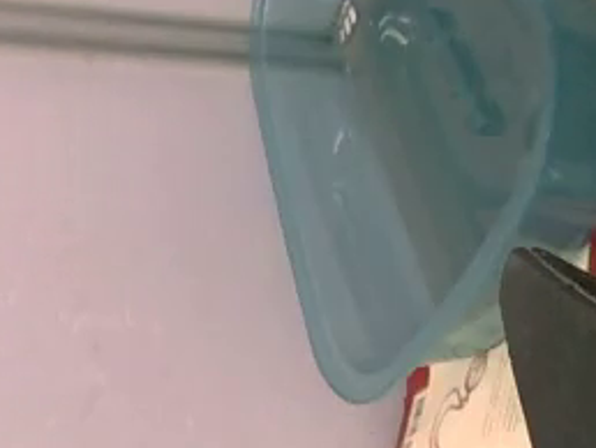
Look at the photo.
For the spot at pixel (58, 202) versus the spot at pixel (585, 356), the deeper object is the spot at pixel (58, 202).
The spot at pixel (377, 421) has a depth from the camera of 0.560m.
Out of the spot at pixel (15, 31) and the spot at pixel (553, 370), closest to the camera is the spot at pixel (553, 370).
